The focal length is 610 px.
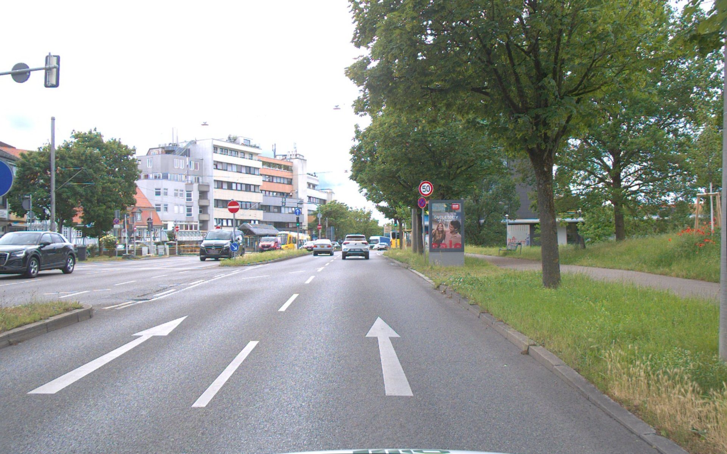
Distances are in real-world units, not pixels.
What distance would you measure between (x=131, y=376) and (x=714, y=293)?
10888 millimetres

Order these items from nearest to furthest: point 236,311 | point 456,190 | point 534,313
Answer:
point 534,313
point 236,311
point 456,190

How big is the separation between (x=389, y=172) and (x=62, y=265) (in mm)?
16971

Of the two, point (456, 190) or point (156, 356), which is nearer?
point (156, 356)

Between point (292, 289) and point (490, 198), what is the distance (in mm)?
58837

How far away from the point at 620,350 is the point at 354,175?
29.4 meters

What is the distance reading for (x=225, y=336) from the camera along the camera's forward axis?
8.46 metres

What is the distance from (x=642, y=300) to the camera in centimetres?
952

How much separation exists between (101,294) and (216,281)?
4.36m

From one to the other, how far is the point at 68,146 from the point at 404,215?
92.8ft

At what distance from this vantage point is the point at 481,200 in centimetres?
7090

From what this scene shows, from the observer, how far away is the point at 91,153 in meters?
53.1

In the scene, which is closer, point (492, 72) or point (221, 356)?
point (221, 356)

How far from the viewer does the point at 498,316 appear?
31.7ft

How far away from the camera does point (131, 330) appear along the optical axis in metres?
9.17

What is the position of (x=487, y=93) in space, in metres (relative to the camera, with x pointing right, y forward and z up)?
(2.66, 13.77, 2.79)

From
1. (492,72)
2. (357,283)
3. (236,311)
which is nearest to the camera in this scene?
(236,311)

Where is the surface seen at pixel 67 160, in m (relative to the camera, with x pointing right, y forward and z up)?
(-24.98, 50.59, 4.93)

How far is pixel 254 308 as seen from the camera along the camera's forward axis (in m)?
11.5

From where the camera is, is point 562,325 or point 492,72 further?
point 492,72

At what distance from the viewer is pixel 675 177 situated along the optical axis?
28.5m

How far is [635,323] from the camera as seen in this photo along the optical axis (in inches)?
285

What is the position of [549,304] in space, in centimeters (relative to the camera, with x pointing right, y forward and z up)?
(276, 935, -118)
